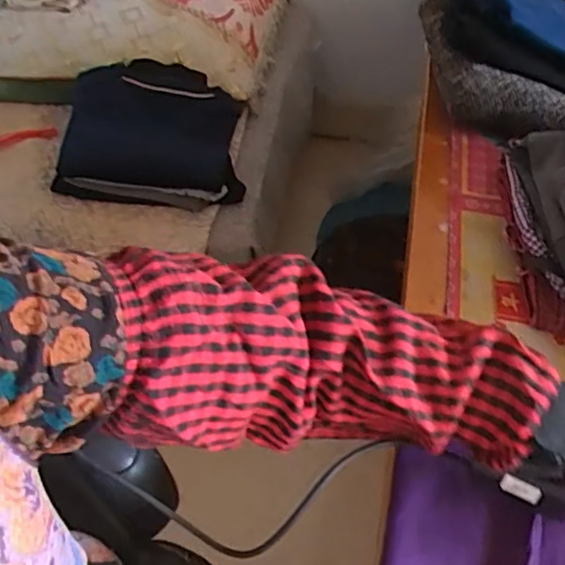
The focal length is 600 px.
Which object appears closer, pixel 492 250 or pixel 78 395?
pixel 78 395

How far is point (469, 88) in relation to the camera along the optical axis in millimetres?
689

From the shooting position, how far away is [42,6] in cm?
100.4

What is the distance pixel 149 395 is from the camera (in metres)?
0.301

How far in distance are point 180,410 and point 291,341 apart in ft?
0.239

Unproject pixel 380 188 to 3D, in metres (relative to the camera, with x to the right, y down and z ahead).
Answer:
(0.225, -0.215, 1.382)

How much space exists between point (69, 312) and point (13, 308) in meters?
0.025

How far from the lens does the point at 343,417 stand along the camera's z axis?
0.409 meters

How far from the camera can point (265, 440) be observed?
1.310 feet

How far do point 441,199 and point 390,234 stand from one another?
0.598 metres

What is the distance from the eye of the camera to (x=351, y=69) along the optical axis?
52.60 inches

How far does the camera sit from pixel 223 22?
1.007 m

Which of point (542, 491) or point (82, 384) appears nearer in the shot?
point (82, 384)

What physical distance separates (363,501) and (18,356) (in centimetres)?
86.2

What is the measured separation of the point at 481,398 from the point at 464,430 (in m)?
0.024

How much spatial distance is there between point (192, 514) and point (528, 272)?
75.2 centimetres

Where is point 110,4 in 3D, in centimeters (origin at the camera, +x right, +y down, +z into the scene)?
(-28.6, -46.4, 100.7)

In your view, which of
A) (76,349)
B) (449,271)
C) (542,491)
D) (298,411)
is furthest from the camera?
(449,271)

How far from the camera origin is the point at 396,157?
1.332 m

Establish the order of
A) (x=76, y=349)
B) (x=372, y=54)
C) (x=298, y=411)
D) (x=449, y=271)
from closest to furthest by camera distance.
(x=76, y=349) → (x=298, y=411) → (x=449, y=271) → (x=372, y=54)

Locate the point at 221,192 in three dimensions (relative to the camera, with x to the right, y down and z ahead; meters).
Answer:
(-0.096, -0.142, 0.952)

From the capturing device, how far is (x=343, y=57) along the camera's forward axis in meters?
1.318
